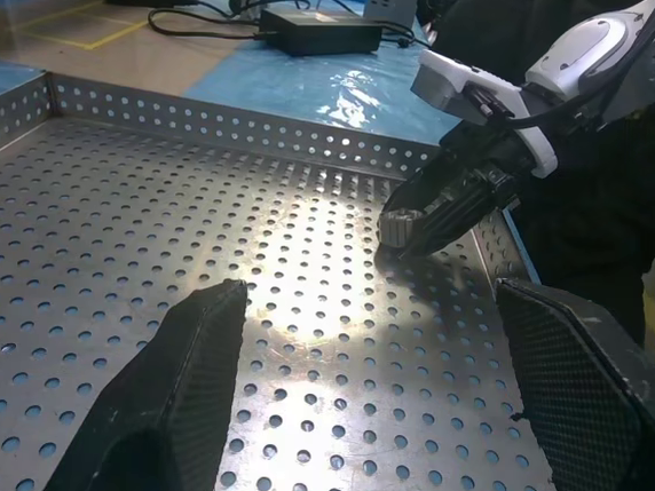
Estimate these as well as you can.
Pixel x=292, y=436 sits 19.7 cm from the camera.
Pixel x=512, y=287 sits 9.7 cm from the camera.
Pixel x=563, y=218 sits 75.9 cm from the camera.
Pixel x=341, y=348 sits 24.3 cm from the camera.
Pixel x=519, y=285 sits 9.5 cm from the camera.
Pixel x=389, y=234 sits 31.9 cm from the camera.
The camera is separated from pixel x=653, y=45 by 26.6 cm.
